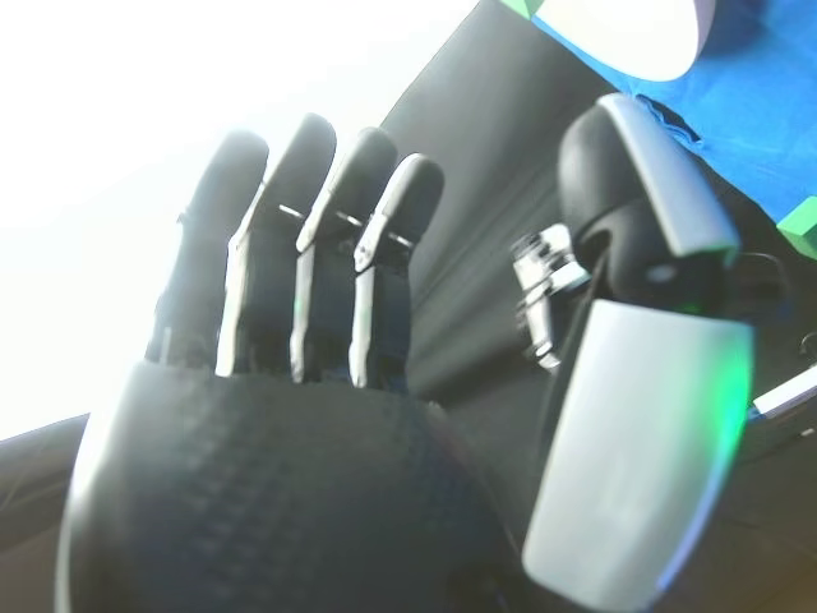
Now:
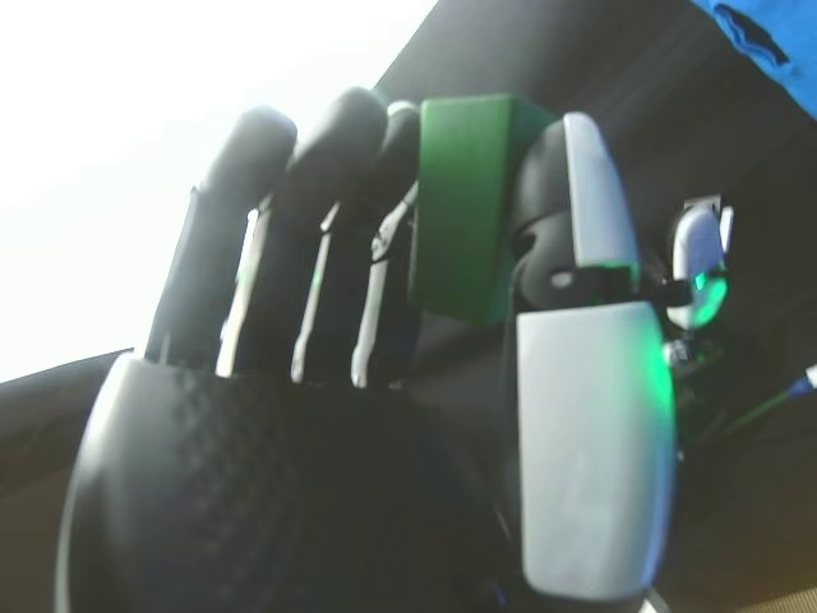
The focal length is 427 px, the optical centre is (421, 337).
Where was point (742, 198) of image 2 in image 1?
hidden
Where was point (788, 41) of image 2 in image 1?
[697, 123]
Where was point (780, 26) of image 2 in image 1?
[688, 113]
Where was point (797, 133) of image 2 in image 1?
[730, 190]
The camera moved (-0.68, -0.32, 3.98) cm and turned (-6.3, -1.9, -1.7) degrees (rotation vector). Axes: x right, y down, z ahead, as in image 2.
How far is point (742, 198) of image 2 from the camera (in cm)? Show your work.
Match in image 1: hidden, so can't triangulate
Estimated depth ≈ 57.7 cm
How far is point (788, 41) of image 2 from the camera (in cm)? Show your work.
Match in image 1: (697, 123)
Lens distortion: too large to triangulate
Estimated depth ≈ 28.4 cm
